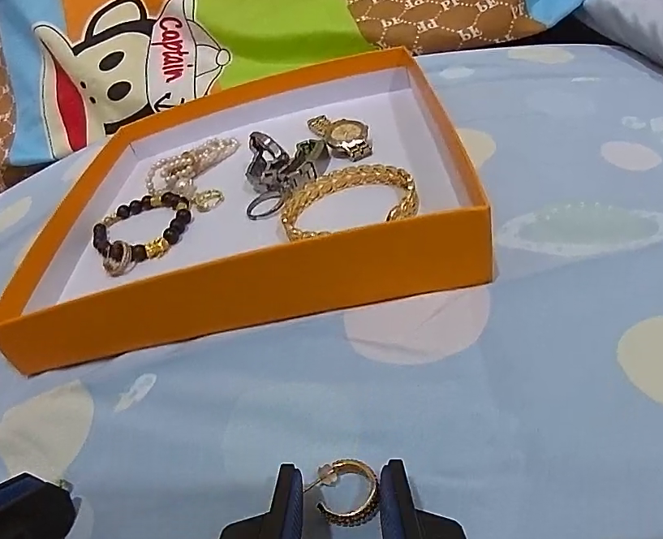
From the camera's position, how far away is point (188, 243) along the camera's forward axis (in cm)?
24.1

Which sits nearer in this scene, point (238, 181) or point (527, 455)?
point (527, 455)

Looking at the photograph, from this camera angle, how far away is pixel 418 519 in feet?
0.291

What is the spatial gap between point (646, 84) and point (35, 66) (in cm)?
57.5

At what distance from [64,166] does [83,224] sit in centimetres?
19.3

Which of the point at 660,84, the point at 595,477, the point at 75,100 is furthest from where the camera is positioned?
the point at 75,100

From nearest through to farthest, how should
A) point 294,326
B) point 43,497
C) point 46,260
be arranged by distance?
point 43,497 → point 294,326 → point 46,260

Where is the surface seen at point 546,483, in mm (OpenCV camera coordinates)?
(54, 52, 110)

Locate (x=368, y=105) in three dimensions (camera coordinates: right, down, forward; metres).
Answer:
(0.023, -0.106, 0.312)

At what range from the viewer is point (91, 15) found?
43.8 cm

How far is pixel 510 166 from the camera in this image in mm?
222

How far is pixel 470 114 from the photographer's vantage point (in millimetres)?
274

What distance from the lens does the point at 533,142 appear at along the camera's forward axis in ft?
0.768

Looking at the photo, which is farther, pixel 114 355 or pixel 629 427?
pixel 114 355

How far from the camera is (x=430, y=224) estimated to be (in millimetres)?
153

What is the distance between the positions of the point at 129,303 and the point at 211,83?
13.22 inches

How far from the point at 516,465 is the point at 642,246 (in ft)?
0.337

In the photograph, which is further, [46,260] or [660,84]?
[660,84]

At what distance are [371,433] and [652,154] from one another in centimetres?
19.4

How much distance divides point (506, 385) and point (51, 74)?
1.803 feet

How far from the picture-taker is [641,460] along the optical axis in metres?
0.105

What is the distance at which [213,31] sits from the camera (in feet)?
1.458

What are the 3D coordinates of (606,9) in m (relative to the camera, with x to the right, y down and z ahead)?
(0.215, -0.222, 0.325)
